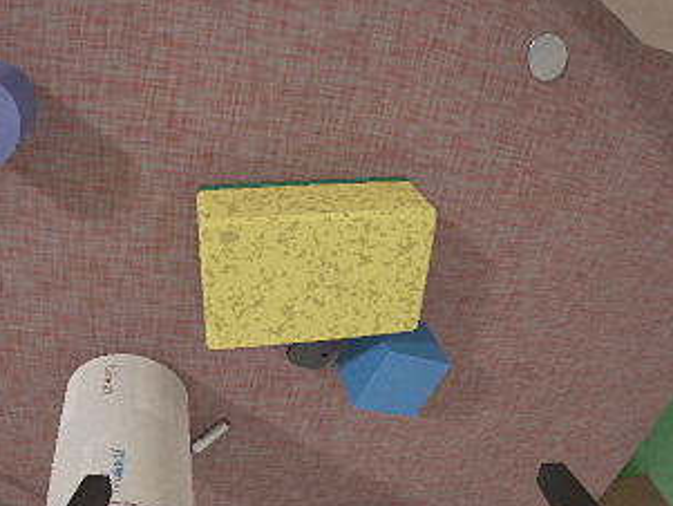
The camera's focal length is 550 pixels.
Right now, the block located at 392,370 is 17.8 cm from the gripper tips.
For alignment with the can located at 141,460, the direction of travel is left.
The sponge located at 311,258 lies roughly 13.9 cm from the fingertips.
